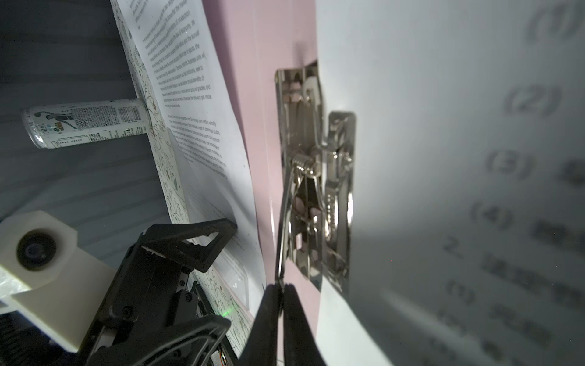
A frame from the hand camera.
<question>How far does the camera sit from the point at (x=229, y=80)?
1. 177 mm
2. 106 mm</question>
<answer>2. 106 mm</answer>
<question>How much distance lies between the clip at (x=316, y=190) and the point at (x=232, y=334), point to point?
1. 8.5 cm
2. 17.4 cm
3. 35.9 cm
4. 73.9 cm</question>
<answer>3. 35.9 cm</answer>
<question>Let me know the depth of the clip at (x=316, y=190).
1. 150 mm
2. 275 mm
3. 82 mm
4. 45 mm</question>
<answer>3. 82 mm</answer>
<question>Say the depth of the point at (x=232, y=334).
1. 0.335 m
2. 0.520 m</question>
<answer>1. 0.335 m</answer>
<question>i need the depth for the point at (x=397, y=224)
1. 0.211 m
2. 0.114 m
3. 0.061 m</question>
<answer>3. 0.061 m</answer>
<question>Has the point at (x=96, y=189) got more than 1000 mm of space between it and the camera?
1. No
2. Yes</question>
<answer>1. No</answer>
